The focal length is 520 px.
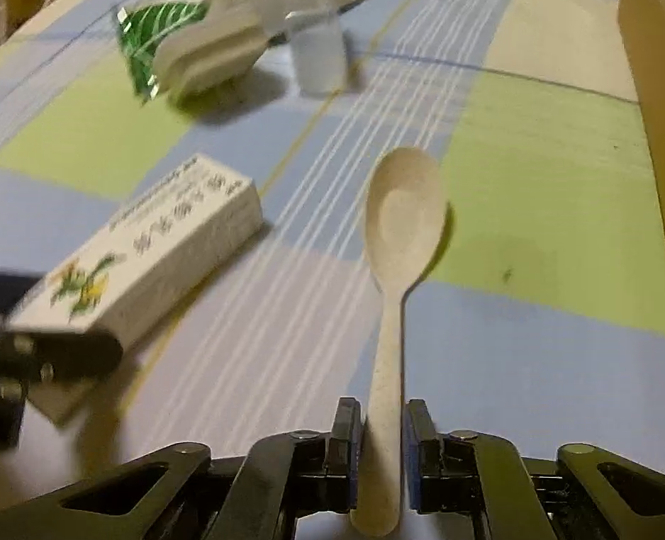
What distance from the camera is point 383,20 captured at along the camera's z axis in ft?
1.176

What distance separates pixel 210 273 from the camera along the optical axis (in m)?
0.222

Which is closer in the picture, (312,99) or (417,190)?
(417,190)

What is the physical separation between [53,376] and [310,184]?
147 mm

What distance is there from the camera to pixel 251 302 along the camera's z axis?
21.0 centimetres

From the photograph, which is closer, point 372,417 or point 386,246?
point 372,417

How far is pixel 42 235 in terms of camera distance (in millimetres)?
252

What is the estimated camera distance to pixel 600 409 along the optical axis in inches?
6.48

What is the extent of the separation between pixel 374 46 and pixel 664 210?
0.699ft

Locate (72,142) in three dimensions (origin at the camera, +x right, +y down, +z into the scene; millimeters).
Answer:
(-166, -81, 303)

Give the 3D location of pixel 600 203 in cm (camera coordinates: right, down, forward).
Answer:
(12.5, -3.2, 22.6)

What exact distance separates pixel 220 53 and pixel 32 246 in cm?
14.4

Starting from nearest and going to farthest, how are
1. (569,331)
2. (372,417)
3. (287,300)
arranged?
(372,417) < (569,331) < (287,300)

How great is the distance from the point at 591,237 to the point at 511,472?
166mm

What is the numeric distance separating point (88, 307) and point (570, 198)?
0.698ft

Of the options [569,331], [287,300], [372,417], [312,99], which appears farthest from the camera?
[312,99]

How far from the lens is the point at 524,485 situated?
2.94 inches

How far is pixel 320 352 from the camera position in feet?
0.632

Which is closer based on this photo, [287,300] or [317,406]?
[317,406]

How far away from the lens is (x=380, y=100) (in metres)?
0.292

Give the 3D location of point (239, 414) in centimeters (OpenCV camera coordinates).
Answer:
(-3.3, 5.0, 18.0)

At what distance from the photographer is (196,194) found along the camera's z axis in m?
0.215

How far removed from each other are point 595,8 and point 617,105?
0.152 metres
